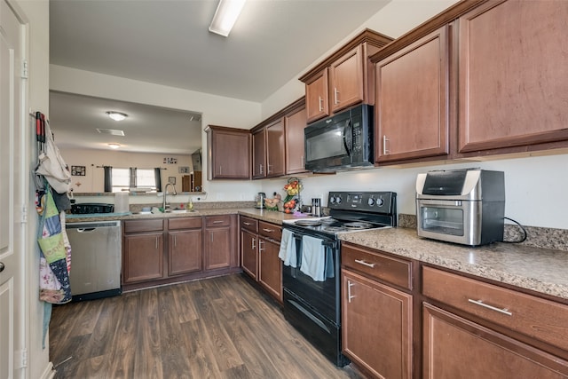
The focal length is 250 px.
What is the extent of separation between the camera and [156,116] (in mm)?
4711

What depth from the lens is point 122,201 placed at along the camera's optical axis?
10.5 ft

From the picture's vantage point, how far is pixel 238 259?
350 cm

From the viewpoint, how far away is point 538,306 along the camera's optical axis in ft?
2.64

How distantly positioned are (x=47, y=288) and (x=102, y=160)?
793 cm

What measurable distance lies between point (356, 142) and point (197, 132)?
497cm

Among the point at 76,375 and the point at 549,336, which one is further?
the point at 76,375

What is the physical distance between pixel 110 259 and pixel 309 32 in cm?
324

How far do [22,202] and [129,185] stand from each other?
8006 mm

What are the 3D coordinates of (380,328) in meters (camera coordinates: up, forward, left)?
(-0.77, 1.37, -0.53)

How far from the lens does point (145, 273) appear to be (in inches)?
118

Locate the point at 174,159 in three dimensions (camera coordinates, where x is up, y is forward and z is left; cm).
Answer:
(109, 898, 398)

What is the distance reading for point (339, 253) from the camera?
5.40ft

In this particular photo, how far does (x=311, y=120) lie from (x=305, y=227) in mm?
1018

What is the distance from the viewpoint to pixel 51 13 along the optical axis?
83.7 inches

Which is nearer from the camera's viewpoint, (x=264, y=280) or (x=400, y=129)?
(x=400, y=129)

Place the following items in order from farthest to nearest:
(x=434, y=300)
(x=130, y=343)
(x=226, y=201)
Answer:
(x=226, y=201) > (x=130, y=343) > (x=434, y=300)

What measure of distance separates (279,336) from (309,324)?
0.30 meters

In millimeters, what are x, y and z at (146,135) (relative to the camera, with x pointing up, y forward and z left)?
(1356, 6199, 3435)

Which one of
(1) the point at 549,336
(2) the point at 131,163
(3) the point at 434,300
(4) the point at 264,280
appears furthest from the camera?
(2) the point at 131,163

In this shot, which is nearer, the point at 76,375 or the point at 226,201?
the point at 76,375

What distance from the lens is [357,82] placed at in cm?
181

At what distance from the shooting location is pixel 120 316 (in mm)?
2375
